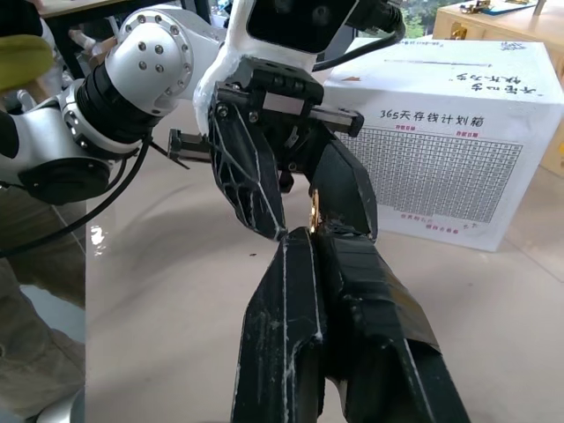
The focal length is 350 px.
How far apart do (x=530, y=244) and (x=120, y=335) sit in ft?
1.230

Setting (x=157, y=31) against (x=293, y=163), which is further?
(x=157, y=31)

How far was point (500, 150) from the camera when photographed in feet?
0.833

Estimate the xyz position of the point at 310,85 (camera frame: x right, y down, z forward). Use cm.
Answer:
(1.6, -5.8, 16.0)

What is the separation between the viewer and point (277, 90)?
0.158 m

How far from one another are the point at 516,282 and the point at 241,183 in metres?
0.285

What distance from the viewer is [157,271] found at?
1.084 feet

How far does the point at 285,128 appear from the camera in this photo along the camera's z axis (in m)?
0.170

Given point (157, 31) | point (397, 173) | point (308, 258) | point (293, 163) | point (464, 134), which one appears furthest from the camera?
point (397, 173)

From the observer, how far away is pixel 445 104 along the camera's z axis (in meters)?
0.250

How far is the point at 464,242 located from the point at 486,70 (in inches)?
5.80

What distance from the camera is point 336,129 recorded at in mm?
179

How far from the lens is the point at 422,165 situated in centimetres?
28.6

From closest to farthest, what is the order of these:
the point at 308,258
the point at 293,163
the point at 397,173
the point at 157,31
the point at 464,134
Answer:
1. the point at 308,258
2. the point at 293,163
3. the point at 157,31
4. the point at 464,134
5. the point at 397,173

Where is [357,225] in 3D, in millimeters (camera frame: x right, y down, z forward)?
(29, 5, 128)

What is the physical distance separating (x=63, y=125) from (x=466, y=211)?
1.093 feet

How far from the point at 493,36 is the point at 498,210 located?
235 mm

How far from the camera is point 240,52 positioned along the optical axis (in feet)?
0.555

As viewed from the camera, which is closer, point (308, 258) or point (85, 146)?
point (308, 258)

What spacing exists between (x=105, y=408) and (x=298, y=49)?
266 mm

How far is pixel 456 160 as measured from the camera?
0.891 ft

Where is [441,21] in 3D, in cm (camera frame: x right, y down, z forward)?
(21.6, -25.1, 45.0)

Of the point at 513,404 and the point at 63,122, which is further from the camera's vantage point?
the point at 63,122
